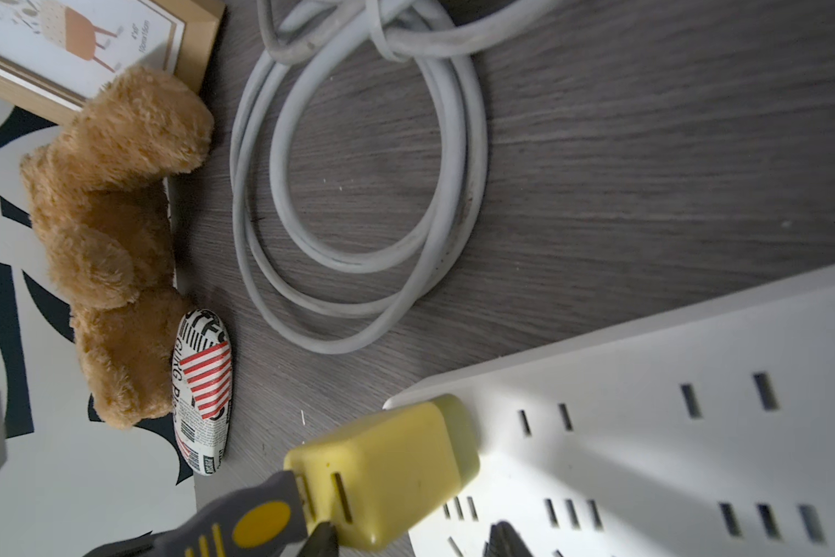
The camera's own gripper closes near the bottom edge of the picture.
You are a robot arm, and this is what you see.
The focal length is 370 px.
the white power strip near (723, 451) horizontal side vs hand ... Right
